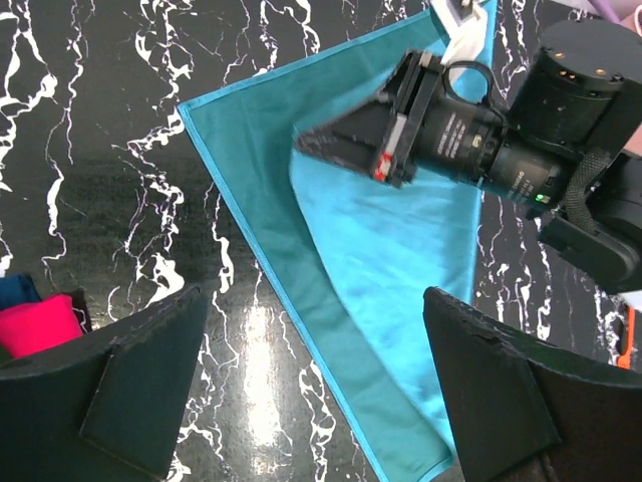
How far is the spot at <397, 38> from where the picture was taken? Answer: 48.0 cm
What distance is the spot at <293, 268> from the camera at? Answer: 39.8 cm
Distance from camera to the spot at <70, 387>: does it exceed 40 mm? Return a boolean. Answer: True
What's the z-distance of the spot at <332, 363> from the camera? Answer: 40.2 cm
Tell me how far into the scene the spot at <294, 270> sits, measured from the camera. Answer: 39.8 cm
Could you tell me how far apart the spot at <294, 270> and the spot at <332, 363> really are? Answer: 10.3 cm
